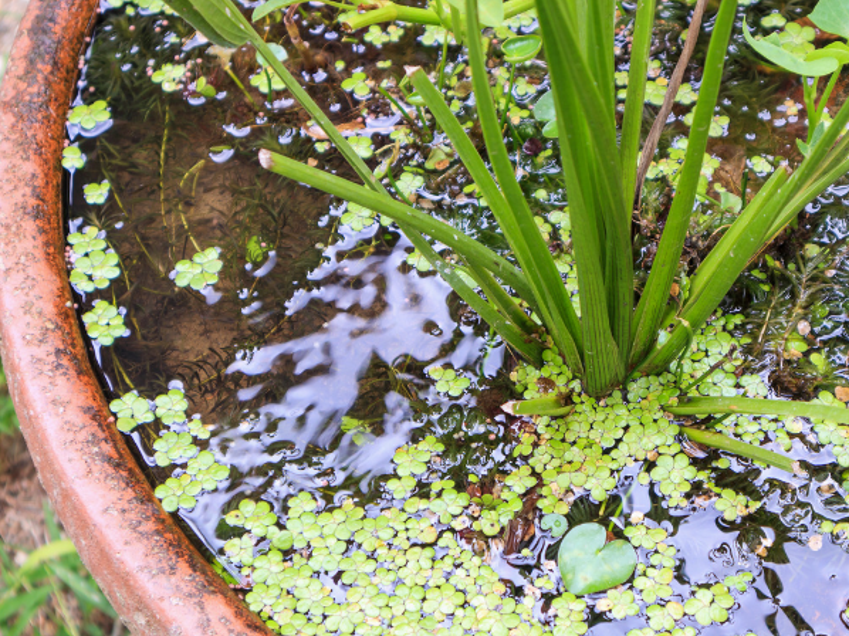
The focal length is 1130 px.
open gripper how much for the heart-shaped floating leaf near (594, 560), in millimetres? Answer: 28 mm
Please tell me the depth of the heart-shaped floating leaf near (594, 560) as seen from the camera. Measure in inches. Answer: 16.1 in
